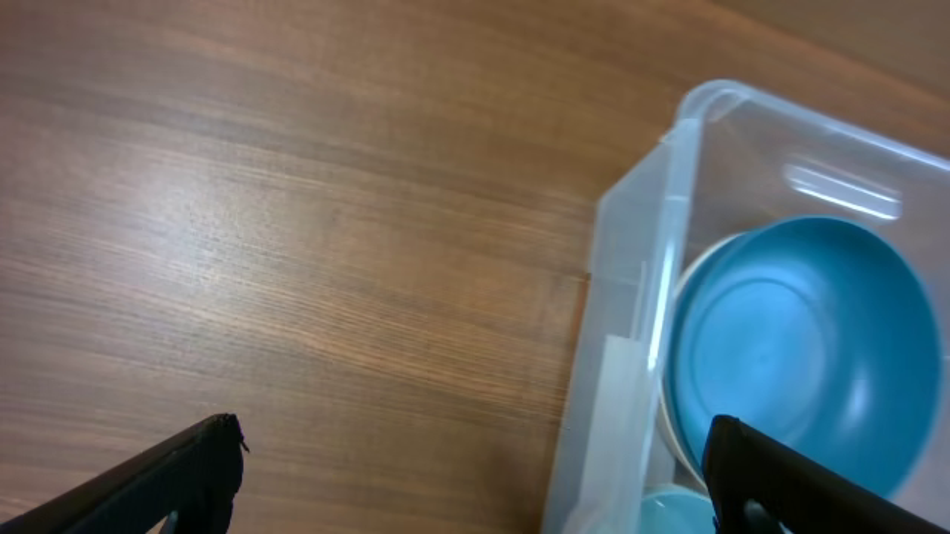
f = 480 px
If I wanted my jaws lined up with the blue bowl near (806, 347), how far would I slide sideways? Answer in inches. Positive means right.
+9.9
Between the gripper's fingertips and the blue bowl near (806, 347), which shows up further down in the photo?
the gripper's fingertips
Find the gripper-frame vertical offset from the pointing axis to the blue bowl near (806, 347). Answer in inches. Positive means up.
-5.6
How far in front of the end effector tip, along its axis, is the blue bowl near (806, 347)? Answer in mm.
228
